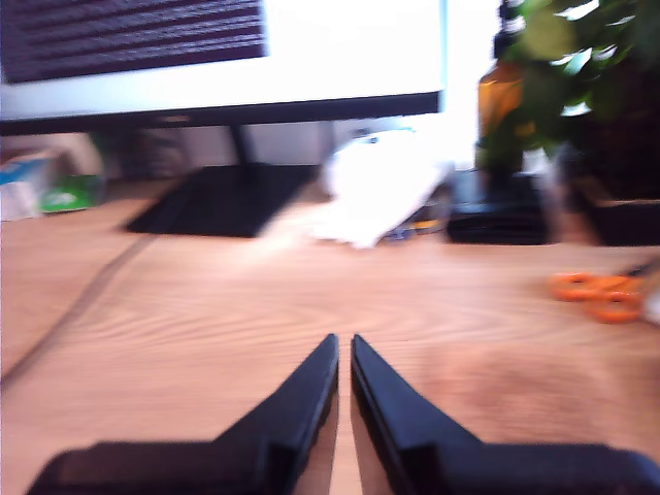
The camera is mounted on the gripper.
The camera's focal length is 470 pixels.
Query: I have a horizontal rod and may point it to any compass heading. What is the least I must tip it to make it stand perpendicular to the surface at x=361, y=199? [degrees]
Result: 55 degrees.
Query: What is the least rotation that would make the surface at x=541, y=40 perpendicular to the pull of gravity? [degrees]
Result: 58 degrees.
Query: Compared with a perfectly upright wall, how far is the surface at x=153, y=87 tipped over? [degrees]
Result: 5 degrees.
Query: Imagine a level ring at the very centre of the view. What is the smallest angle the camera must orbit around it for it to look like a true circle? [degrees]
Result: 60 degrees.
